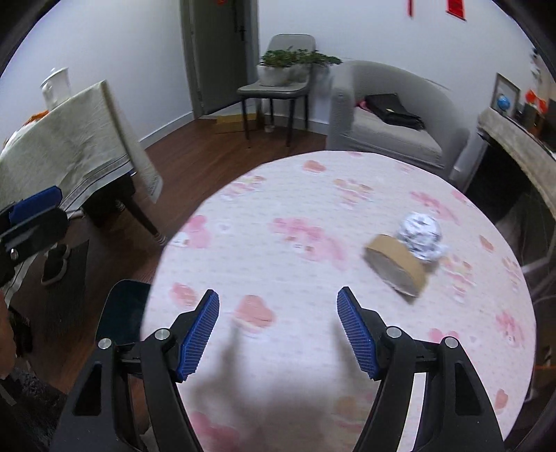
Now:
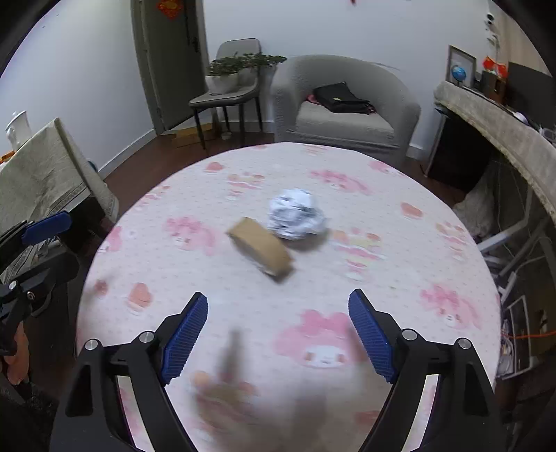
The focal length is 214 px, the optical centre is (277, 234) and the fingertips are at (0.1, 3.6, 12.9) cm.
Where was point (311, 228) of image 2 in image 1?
[440, 255]
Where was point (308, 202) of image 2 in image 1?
[437, 230]
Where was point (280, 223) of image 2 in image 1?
[414, 246]
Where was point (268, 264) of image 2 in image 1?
[410, 285]
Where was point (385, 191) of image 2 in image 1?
[468, 223]
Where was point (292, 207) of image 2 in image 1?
[430, 233]
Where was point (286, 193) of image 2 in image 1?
[418, 217]
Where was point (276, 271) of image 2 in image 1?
[415, 292]
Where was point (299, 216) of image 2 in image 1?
[432, 242]
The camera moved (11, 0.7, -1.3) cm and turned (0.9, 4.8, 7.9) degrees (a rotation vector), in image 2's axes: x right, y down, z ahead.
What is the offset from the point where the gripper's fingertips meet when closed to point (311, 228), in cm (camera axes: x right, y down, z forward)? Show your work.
Same point in image 1: (440, 255)
Lens distortion: too large to triangulate
Depth ≈ 18.2 cm
Right of the camera = (x - centre x) × depth / focal length = (311 - 277) × 18.2 / 214 = 2.9 cm
Down from the camera = (y - centre y) × depth / focal length = (228 - 234) × 18.2 / 214 = -0.5 cm
From the fingertips = (right, down, depth) - fingertips = (2.9, -0.5, 18.2) - (0.1, 3.6, 12.9) = (2.8, -4.1, 5.3) cm
Between the fingers? no
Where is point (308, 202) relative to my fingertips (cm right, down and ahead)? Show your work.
Same point in image 1: (437, 230)
Lens distortion: too large to triangulate
Depth ≈ 19.0 cm
Right of the camera = (x - centre x) × depth / focal length = (308 - 277) × 19.0 / 214 = 2.8 cm
Down from the camera = (y - centre y) × depth / focal length = (202 - 234) × 19.0 / 214 = -2.8 cm
From the fingertips = (right, down, depth) - fingertips = (2.8, -2.8, 19.0) - (0.1, 3.6, 12.9) = (2.7, -6.4, 6.1) cm
Between the fingers? no
